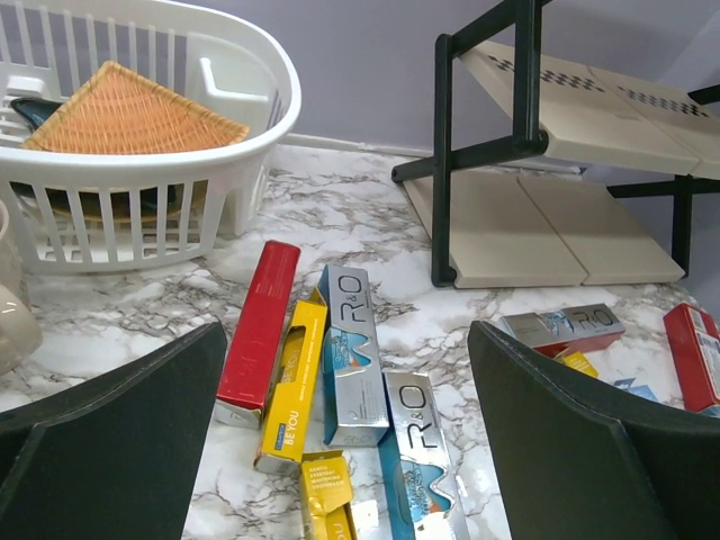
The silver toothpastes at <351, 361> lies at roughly 42.0 cm from the camera.
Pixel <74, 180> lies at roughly 32.6 cm from the camera.
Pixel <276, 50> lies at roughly 53.3 cm from the camera.
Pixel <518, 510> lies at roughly 10.6 cm from the camera.
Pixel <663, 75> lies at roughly 84.5 cm from the camera.
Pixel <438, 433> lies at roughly 39.3 cm from the camera.
